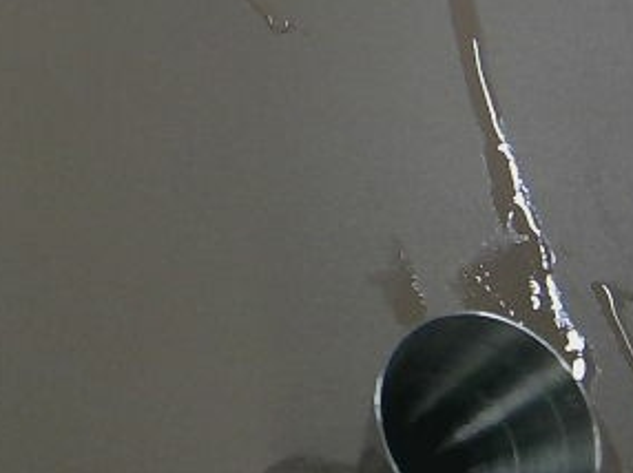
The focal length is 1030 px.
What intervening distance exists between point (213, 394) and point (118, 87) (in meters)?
0.12

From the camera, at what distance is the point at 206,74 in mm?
377

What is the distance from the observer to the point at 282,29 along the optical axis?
39.7 cm

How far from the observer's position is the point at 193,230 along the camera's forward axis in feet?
1.14

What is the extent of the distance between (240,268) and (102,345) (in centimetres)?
5.4

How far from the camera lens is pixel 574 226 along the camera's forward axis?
1.299 feet

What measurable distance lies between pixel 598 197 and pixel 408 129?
0.07 m

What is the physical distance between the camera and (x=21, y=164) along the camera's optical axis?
33.8cm

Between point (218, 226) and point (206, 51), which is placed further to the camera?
point (206, 51)

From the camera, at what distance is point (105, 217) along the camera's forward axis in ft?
1.11

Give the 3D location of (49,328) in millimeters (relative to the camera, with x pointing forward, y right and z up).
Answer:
(317, -83, -29)

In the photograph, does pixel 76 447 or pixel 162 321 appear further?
pixel 162 321

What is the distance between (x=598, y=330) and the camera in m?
0.38

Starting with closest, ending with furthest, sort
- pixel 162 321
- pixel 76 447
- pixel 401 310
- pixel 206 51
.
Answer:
pixel 76 447 → pixel 162 321 → pixel 401 310 → pixel 206 51

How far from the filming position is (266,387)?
33.1 centimetres

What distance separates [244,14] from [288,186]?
0.08 meters

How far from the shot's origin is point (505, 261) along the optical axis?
0.38 m

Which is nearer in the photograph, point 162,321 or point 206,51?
point 162,321

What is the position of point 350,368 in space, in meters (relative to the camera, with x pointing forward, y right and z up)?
(0.343, 0.010, -0.042)

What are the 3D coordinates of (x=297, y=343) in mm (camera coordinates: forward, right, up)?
(341, -7, -34)

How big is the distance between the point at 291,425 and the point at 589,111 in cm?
18.5

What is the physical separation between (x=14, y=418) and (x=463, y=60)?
0.22 meters

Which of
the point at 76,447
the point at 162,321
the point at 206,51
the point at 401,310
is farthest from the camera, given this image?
the point at 206,51
